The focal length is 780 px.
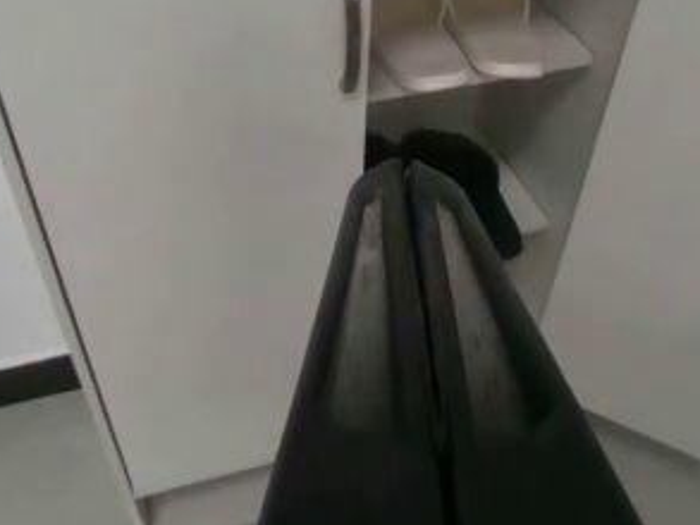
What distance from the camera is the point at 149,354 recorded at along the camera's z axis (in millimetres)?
679

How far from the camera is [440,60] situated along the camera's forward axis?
2.219ft

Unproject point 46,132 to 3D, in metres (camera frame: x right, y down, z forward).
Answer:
(-0.193, -0.083, 0.492)

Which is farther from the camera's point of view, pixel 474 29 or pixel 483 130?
pixel 483 130

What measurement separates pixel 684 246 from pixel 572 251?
110mm

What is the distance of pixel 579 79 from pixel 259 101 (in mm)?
357

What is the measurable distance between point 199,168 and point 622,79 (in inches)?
14.31

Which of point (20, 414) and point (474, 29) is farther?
point (20, 414)

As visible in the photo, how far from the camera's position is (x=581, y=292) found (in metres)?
0.836

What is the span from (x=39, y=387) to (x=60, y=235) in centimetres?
59.9

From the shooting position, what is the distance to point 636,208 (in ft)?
2.422

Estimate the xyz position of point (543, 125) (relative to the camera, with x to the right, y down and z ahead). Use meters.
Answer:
(0.205, -0.147, 0.828)

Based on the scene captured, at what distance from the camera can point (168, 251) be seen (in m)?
0.604

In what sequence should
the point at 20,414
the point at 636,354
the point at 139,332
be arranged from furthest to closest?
the point at 20,414
the point at 636,354
the point at 139,332

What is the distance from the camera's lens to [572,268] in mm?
818

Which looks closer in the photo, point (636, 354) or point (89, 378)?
point (89, 378)

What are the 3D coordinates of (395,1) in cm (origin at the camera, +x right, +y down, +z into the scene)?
(4.2, -24.2, 71.2)

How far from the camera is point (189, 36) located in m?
0.483

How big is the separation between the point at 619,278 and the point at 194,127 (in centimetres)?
47.8

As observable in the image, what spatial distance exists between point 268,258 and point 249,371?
0.148 meters

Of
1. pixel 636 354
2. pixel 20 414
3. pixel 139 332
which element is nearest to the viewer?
pixel 139 332

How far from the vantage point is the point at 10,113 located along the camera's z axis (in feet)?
1.551

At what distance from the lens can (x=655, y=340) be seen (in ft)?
2.714
